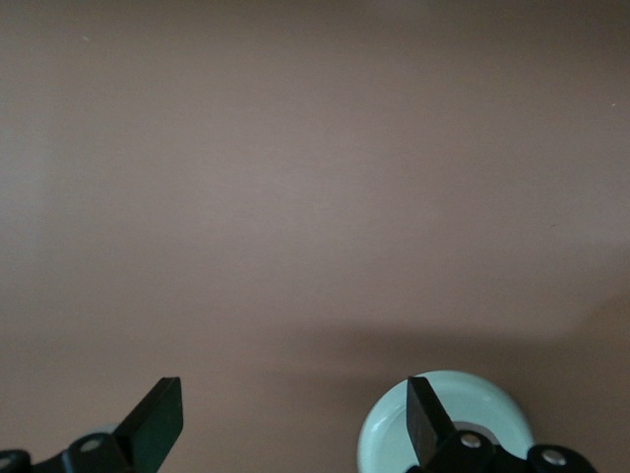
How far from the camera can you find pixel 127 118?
0.433 m

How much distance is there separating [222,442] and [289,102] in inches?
14.96

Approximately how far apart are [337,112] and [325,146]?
0.127 feet

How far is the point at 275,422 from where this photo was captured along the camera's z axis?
0.411 m

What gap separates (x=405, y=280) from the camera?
1.329 feet

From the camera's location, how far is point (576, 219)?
0.393 metres

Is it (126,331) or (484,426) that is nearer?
(484,426)

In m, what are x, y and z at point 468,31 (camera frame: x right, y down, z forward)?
(0.161, -0.225, 0.406)

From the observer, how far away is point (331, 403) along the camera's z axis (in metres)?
0.407

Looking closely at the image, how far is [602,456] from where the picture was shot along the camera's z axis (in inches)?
15.15

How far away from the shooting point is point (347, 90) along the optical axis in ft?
1.360

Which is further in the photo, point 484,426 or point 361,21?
point 361,21

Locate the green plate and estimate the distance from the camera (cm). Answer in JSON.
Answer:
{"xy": [492, 404], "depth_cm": 37.5}

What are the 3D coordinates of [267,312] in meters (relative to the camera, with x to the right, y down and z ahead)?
(-0.055, 0.078, 0.415)

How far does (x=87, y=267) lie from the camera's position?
43.2 centimetres

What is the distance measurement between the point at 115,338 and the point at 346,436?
278mm

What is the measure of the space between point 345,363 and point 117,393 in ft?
0.847
